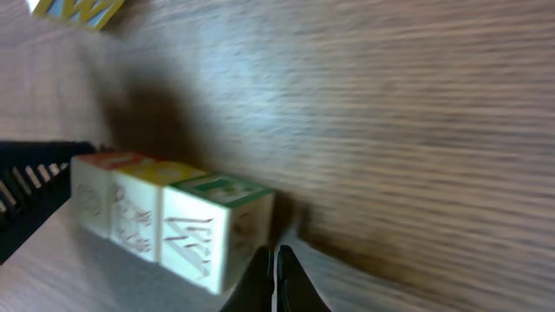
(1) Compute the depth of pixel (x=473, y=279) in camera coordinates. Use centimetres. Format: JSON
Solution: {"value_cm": 7.9}
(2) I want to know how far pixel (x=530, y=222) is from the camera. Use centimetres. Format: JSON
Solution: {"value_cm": 7.1}
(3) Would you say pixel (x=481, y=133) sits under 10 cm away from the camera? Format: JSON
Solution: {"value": true}
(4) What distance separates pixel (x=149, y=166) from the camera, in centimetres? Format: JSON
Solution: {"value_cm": 11.7}
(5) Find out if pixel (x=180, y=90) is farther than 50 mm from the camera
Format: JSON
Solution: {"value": true}
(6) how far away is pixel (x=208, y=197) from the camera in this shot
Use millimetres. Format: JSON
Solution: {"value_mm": 89}
